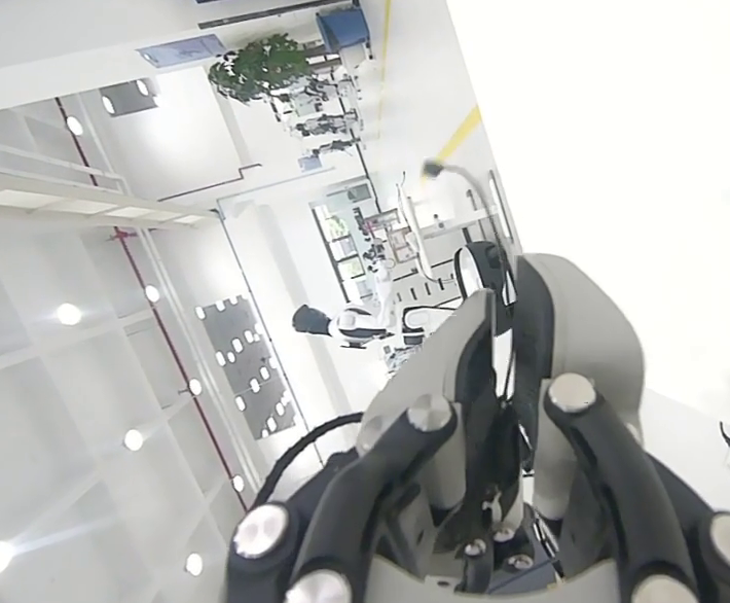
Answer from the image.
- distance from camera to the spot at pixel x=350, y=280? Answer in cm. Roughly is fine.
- Around 707 centimetres.
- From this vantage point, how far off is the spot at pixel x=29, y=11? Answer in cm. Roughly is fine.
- Around 496 centimetres.
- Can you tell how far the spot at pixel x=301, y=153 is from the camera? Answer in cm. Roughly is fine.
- Around 700 centimetres.
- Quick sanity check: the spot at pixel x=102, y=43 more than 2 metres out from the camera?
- Yes.
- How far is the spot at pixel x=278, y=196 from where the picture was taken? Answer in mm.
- Around 7199 millimetres.
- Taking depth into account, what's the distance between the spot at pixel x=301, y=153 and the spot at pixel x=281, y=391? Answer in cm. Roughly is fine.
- Around 359 centimetres.
